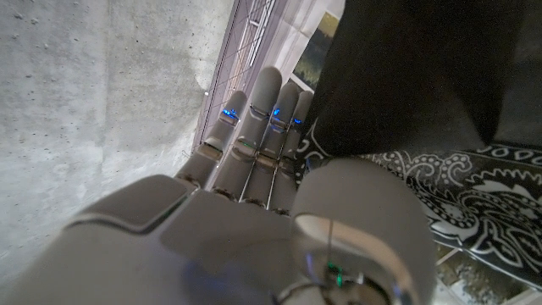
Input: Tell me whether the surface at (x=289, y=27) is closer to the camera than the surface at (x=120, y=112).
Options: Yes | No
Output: Yes
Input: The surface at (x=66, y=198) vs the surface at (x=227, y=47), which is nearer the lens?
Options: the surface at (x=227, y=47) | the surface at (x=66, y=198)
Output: the surface at (x=227, y=47)
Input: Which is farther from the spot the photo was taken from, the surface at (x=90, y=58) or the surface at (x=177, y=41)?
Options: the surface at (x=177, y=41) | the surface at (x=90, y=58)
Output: the surface at (x=177, y=41)
